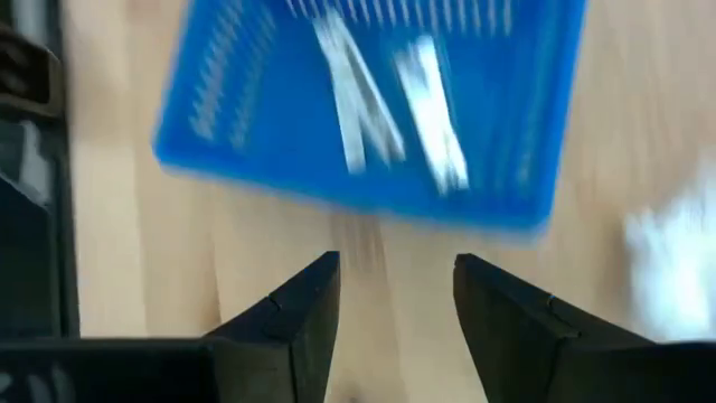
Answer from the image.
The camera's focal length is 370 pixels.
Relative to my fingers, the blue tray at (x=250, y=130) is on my left.
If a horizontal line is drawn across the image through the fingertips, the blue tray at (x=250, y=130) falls above it.
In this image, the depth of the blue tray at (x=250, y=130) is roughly 20 cm.
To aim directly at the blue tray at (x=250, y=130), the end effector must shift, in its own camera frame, up.
